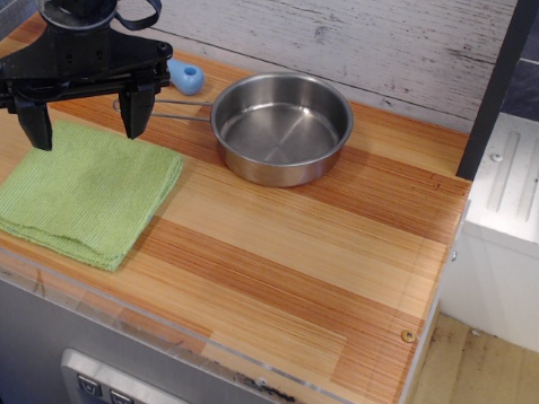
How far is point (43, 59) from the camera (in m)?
0.380
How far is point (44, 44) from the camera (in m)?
0.386
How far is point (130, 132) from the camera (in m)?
0.433
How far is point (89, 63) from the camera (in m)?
0.372
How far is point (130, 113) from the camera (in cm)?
41.8
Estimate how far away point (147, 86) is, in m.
0.398
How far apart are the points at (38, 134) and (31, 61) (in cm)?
4.8
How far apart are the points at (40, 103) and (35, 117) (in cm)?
1.1
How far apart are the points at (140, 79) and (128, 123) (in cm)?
4.5
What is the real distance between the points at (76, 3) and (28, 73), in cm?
6.0
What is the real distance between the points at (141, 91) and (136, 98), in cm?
0.6
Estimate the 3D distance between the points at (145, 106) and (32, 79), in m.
0.070
